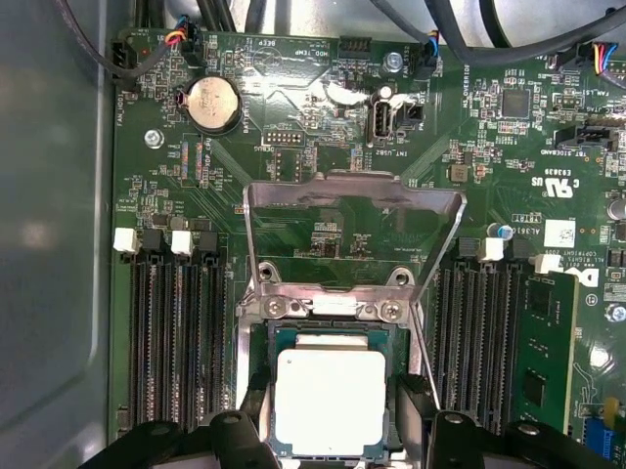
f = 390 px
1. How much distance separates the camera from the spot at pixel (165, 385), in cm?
About 15.9 centimetres
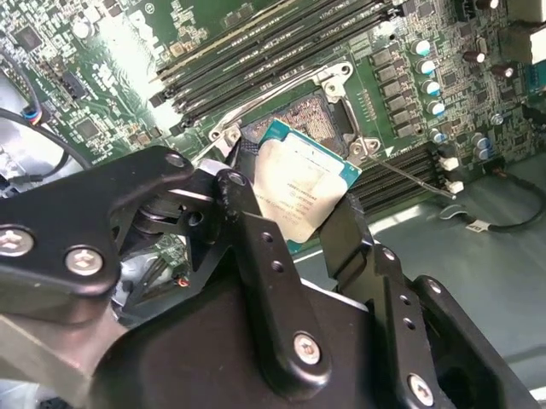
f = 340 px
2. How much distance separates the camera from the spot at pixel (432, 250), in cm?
About 22.9 centimetres
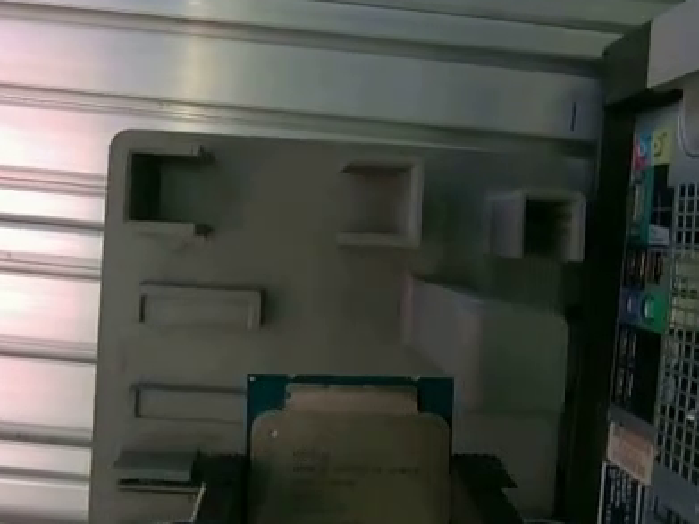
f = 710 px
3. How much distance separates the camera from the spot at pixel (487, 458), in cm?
About 15.5 centimetres
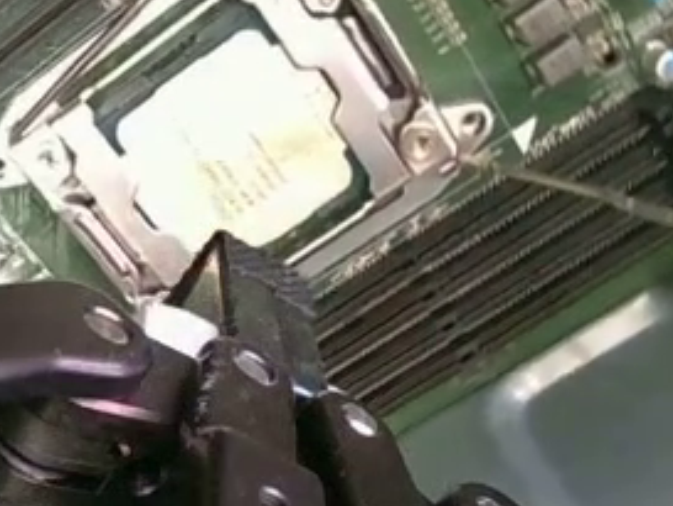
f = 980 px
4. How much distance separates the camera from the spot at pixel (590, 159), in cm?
About 24.4 centimetres
